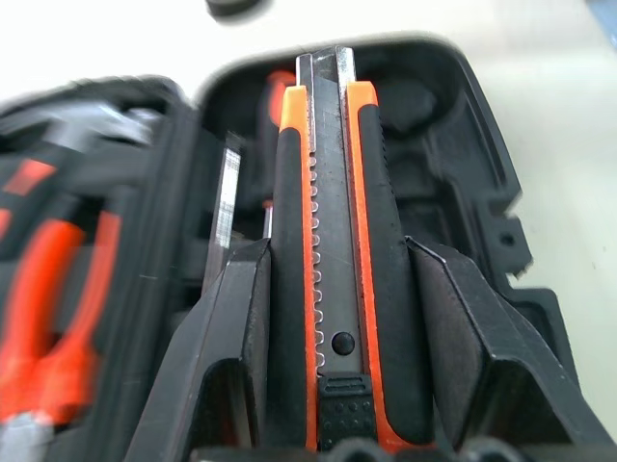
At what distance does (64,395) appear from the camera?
0.459 ft

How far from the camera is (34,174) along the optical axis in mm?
199

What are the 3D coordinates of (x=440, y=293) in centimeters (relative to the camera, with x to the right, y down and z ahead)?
(2.5, 1.1, 7.2)

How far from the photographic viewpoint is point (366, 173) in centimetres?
9.6

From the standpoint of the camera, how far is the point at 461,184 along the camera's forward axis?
0.507 feet

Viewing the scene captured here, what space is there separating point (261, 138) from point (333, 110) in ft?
0.285

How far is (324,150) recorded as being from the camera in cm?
10.4

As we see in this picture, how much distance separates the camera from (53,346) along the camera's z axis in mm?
156

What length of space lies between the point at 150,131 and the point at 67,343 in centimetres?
11.4

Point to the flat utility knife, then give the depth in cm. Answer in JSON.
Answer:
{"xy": [334, 242], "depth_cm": 9.1}

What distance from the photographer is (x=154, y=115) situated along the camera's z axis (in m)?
0.213

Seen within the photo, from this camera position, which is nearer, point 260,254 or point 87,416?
point 260,254

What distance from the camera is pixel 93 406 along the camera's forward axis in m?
0.134

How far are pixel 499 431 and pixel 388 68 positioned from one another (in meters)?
0.186

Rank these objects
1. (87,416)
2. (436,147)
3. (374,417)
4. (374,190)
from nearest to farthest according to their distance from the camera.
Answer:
(374,417)
(374,190)
(87,416)
(436,147)

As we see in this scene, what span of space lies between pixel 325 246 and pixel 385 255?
0.047ft

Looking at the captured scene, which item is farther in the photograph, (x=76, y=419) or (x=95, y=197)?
(x=95, y=197)

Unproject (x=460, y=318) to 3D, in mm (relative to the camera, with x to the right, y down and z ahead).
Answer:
(26, 14, 63)
